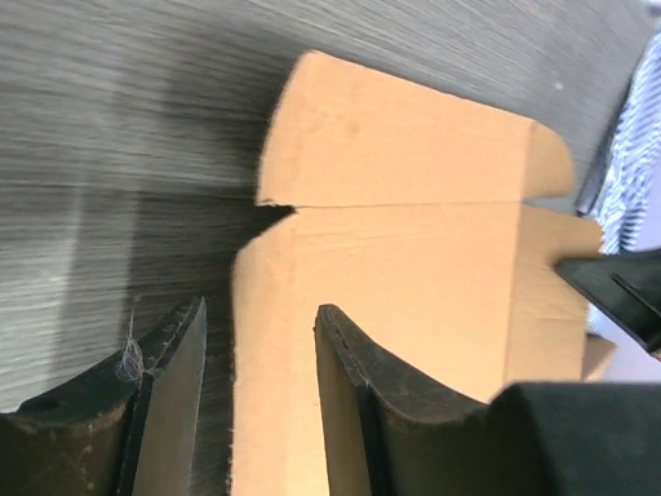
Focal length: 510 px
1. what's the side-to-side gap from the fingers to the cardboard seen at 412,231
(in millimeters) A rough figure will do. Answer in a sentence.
My estimate is 84 millimeters to the right.
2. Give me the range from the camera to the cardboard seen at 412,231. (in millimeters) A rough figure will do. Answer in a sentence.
I'd say 279 millimeters.
